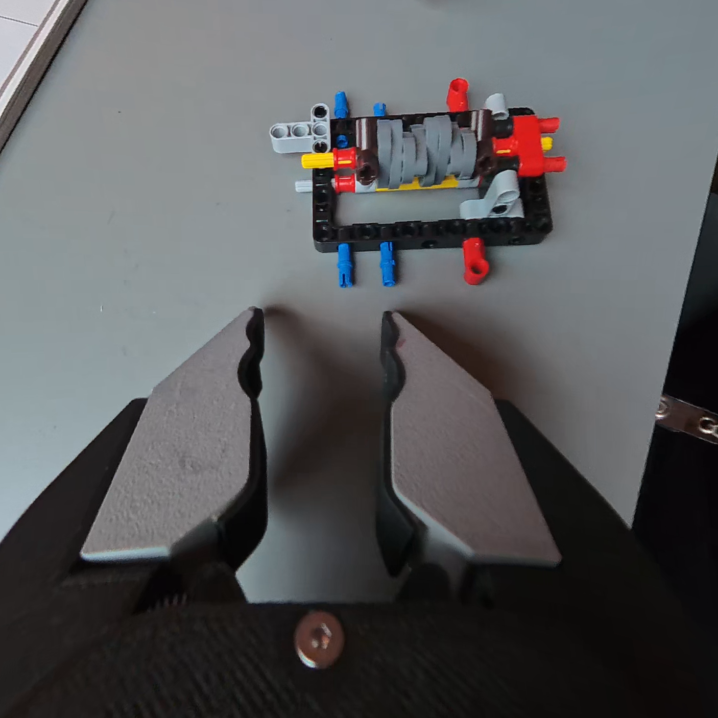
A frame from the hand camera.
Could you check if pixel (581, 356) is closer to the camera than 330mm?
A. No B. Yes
B
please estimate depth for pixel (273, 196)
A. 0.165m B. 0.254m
A
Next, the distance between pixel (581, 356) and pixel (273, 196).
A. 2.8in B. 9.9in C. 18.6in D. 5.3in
D
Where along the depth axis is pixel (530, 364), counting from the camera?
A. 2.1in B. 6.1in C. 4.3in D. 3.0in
B
